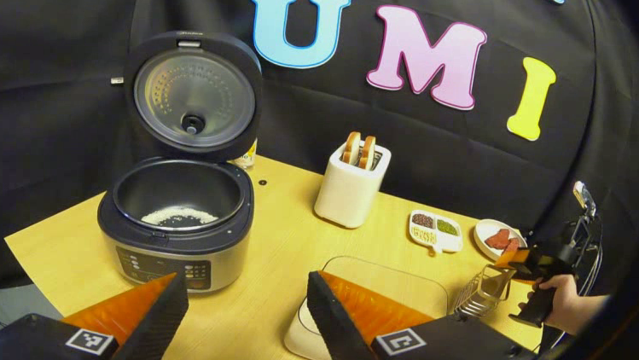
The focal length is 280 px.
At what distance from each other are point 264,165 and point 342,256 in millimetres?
432

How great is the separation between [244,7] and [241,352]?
1.019 m

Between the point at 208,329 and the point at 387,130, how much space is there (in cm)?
73.7

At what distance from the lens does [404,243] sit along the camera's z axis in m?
0.630

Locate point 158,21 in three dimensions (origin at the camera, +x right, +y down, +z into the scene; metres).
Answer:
(-0.580, -0.692, 0.737)

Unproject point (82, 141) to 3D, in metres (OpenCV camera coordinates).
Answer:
(-0.843, -0.142, 0.698)

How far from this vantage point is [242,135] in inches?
17.67

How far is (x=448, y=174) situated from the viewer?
0.831m

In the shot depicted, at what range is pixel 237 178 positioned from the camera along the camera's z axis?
43.7 centimetres

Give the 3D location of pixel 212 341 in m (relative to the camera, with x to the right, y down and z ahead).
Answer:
(-0.130, 0.273, 0.308)

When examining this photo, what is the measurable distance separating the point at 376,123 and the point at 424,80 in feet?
0.705

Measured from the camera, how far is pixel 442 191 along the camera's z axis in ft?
2.813

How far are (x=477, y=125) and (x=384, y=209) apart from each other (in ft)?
1.385

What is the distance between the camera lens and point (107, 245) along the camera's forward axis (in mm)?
280

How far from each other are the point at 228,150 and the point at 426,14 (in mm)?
733

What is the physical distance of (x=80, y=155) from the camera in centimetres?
70.8

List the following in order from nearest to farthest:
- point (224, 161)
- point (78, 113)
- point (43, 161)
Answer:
point (224, 161), point (43, 161), point (78, 113)

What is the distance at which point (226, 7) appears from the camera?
2.325ft

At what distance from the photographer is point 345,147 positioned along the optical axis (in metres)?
0.670

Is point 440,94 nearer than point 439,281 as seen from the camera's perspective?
No

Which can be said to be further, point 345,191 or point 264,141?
point 264,141

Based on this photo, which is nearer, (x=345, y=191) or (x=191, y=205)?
(x=191, y=205)

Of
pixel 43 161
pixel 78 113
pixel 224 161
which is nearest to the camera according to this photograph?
pixel 224 161
